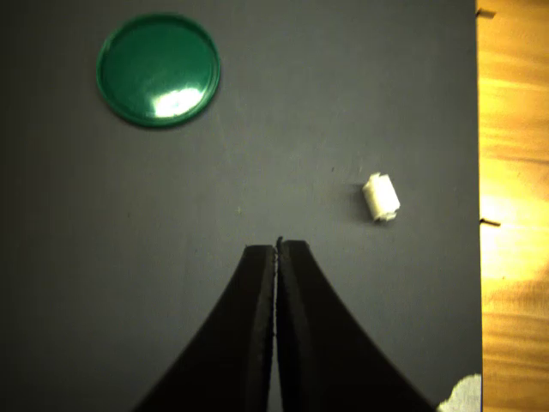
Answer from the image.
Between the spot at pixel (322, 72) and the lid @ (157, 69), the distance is 12.5 cm.
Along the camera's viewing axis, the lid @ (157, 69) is 39.1 cm out.
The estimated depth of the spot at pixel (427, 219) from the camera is 37.0 cm.
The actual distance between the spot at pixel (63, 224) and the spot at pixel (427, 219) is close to 25.3 cm.
